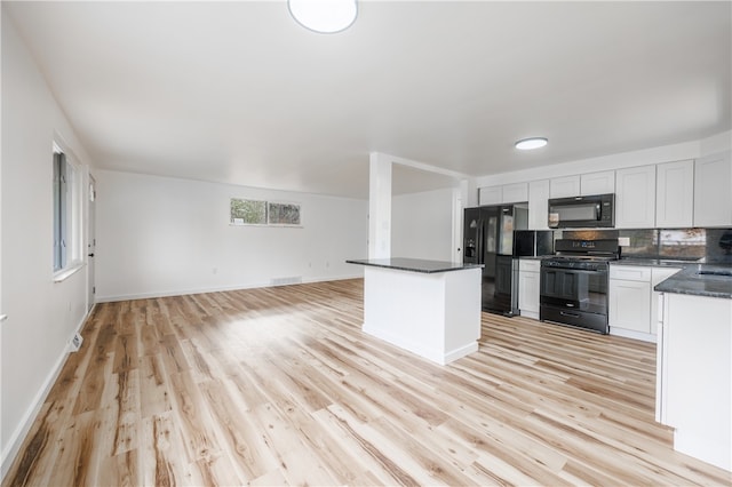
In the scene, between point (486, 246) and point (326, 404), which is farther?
point (486, 246)

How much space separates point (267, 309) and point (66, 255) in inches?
99.8

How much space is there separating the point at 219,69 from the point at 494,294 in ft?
14.9

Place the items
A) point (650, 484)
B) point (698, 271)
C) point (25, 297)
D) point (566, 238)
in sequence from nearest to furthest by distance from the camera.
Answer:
point (650, 484) → point (25, 297) → point (698, 271) → point (566, 238)

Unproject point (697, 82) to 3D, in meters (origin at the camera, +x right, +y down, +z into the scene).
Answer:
(2.45, -1.19, 2.19)

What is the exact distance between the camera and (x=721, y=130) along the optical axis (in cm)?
310

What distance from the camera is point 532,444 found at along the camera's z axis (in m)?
1.70

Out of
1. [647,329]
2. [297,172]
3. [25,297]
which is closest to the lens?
[25,297]

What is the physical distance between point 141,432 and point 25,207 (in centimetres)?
158

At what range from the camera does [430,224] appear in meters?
7.41

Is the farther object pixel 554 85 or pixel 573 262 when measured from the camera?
pixel 573 262

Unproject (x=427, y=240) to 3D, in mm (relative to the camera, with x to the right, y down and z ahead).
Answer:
(1550, -72, 7480)

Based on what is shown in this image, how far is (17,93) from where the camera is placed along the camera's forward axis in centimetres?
174

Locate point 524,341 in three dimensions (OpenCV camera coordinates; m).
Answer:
(1.82, 1.13, 3.40)

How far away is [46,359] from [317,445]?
225cm

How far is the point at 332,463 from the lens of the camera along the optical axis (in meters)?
1.55

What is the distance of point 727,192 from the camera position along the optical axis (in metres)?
3.05

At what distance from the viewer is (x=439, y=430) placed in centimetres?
182

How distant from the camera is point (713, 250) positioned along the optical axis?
342 centimetres

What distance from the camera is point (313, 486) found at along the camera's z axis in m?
1.40

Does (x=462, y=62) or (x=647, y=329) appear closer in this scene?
(x=462, y=62)

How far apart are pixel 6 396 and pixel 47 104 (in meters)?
2.11

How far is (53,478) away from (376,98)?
3.06m
